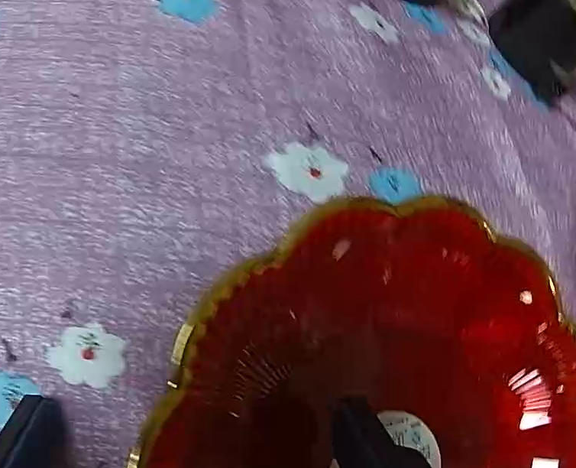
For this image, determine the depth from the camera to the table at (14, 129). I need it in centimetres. 12.6 centimeters
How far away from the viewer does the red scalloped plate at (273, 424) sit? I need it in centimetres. 12.6 centimeters
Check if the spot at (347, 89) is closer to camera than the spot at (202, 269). No
